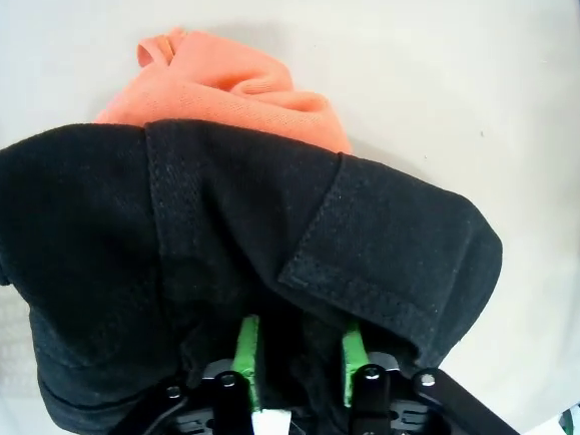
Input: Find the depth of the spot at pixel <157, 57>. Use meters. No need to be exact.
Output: around 0.14 m
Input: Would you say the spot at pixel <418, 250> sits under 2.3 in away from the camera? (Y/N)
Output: N
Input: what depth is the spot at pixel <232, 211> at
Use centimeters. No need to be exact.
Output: around 12 cm
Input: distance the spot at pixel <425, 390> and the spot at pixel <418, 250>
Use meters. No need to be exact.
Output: around 0.05 m
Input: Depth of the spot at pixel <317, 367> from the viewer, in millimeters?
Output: around 128 mm
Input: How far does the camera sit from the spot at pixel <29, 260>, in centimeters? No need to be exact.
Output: around 10 cm
